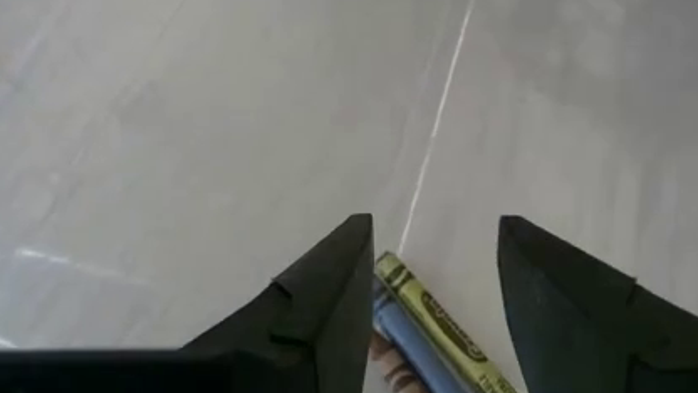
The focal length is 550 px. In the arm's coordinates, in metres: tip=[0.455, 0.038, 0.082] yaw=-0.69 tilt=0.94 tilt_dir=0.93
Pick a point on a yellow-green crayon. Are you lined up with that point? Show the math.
Yellow-green crayon: at (455, 351)
Spot straight below the gripper: (437, 337)
Gap right in the image ≈ 0.005 m
Gap up in the image ≈ -0.005 m
Image right, in the arm's axes = (cos(yaw), sin(yaw)) = (cos(-0.69), sin(-0.69)) = (0.771, -0.637)
Image up, in the arm's axes = (-sin(yaw), cos(yaw)) = (0.637, 0.771)
Move = gap right × image right + gap up × image up = 0.005 × (0.771, -0.637) + (-0.005) × (0.637, 0.771) = (0.001, -0.007) m
New position = tip + move = (0.455, 0.038) + (0.001, -0.007) = (0.456, 0.031) m
Length of the move = √(0.001² + (-0.007)²) = 0.007 m
Lined up (within 0.02 m)? 0.007 < 0.02, so yes
